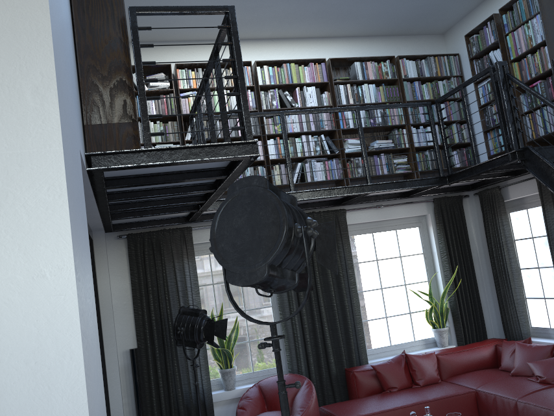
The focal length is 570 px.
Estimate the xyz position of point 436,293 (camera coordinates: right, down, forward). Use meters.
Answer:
(1.96, 1.05, 7.08)

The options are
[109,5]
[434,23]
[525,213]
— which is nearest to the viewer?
[109,5]

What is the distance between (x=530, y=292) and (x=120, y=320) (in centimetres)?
461

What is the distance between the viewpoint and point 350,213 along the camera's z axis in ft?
22.3

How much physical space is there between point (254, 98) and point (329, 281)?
7.26 feet

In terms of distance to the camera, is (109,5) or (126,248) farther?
(126,248)

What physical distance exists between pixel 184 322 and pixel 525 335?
385 cm

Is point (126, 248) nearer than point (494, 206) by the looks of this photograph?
Yes

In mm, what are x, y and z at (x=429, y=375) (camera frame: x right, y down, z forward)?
(1601, 1761, 6062)

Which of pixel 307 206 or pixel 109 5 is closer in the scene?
pixel 109 5

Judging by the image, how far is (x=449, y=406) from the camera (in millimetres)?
5594

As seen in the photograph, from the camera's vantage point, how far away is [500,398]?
17.6 ft

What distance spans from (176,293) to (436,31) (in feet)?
15.2

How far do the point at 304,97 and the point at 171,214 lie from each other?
204 cm

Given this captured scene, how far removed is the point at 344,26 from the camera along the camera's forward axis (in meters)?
6.80

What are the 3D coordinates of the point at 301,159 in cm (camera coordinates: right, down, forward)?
(28, -55, 660)

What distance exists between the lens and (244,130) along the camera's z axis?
131 inches

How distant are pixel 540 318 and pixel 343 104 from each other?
3.33 m

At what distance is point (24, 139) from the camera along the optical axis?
160cm

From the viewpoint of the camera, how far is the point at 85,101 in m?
3.17

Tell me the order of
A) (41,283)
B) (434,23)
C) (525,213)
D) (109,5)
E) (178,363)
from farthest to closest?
(434,23) → (525,213) → (178,363) → (109,5) → (41,283)

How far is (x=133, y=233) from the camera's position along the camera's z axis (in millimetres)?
6143

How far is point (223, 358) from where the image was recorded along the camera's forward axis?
6.14 m
